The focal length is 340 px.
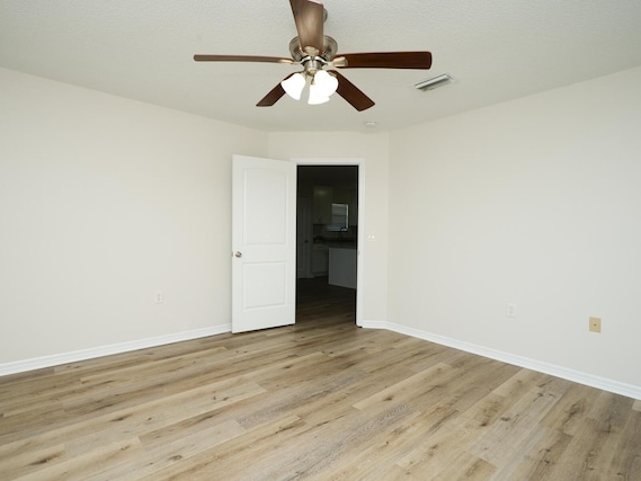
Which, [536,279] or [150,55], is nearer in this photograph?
[150,55]

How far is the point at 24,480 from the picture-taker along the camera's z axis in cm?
157

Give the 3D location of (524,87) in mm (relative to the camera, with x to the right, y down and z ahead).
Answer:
(1714, -1290, 2894)

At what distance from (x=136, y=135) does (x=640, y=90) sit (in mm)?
4226

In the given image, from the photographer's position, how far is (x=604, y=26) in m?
2.04

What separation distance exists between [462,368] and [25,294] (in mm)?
3770

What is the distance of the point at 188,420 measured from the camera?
2.11m

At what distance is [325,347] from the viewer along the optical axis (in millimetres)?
3471

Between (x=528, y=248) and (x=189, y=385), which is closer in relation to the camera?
(x=189, y=385)

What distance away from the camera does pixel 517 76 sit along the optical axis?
106 inches

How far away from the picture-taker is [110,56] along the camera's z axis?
2.44m

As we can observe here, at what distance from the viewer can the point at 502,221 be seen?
10.6 feet

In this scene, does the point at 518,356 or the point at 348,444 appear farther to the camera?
the point at 518,356

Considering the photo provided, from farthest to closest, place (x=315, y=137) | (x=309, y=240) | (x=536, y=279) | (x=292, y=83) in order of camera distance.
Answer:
(x=309, y=240)
(x=315, y=137)
(x=536, y=279)
(x=292, y=83)

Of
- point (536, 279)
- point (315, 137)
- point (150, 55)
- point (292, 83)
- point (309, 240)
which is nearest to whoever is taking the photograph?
point (292, 83)

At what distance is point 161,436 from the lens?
1939mm

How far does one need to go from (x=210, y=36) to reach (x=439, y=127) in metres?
2.55

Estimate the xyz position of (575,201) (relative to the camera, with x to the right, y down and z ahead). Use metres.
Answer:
(2.08, -0.32, 2.82)

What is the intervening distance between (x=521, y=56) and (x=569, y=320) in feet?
6.93

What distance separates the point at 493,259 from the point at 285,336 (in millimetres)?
2315

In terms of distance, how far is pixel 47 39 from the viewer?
2.22m

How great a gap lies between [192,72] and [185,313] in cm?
239

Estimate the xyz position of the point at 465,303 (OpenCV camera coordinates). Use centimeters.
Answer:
(149, 65, 352)
